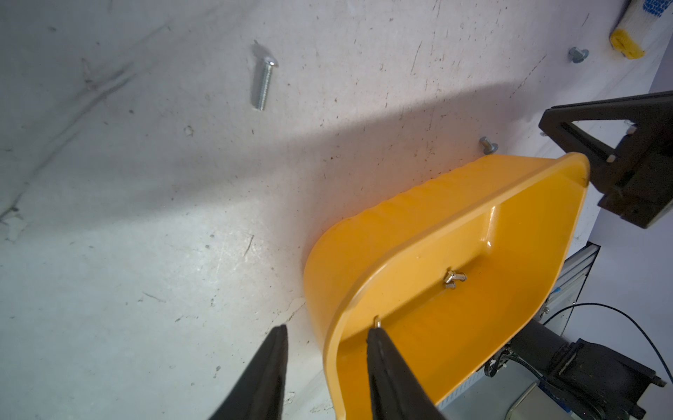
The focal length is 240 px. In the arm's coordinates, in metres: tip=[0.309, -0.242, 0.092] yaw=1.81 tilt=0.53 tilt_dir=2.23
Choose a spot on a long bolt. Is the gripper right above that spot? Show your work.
Long bolt: pixel (270, 63)
Going straight down, the gripper lands at: (279, 262)
Offset right in the image ~ -0.003 m
Offset up in the image ~ 0.107 m
Image right, in the arm's axes = (cos(yaw), sin(yaw)) = (cos(1.81), sin(1.81)) = (-0.237, 0.972)
Image up, in the arm's axes = (-sin(yaw), cos(yaw)) = (-0.972, -0.237)
Move = offset right * image right + offset up * image up = -0.003 * (-0.237, 0.972) + 0.107 * (-0.972, -0.237) = (-0.103, -0.028) m
Target = tip + move = (0.309, -0.242) + (-0.103, -0.028) = (0.206, -0.270) m
Length of the move = sqrt((-0.103)**2 + (-0.028)**2) = 0.107 m
Lined up (within 0.02 m)? 0.107 >= 0.02, so no
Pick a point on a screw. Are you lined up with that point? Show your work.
Screw: pixel (578, 54)
Going straight down, the gripper lands at: (279, 262)
Offset right in the image ~ 0.301 m
Offset up in the image ~ 0.148 m
Image right, in the arm's axes = (cos(yaw), sin(yaw)) = (cos(1.81), sin(1.81)) = (-0.237, 0.972)
Image up, in the arm's axes = (-sin(yaw), cos(yaw)) = (-0.972, -0.237)
Move = offset right * image right + offset up * image up = 0.301 * (-0.237, 0.972) + 0.148 * (-0.972, -0.237) = (-0.215, 0.257) m
Target = tip + move = (0.309, -0.242) + (-0.215, 0.257) = (0.094, 0.015) m
Length of the move = sqrt((-0.215)**2 + 0.257**2) = 0.335 m
Lined up (within 0.02 m)? 0.335 >= 0.02, so no
